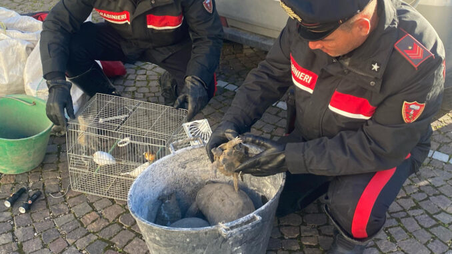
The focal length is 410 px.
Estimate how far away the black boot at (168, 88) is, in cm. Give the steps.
Edges: (165, 71), (172, 106)
Real span ~ 39.2 cm
Span in pixels = sqrt((172 - 165)**2 + (106 - 71)**2) = 36 px
Distance from the camera = focal length * real span / span in pixels = 410 * 39.2 / 36 = 446.4 cm
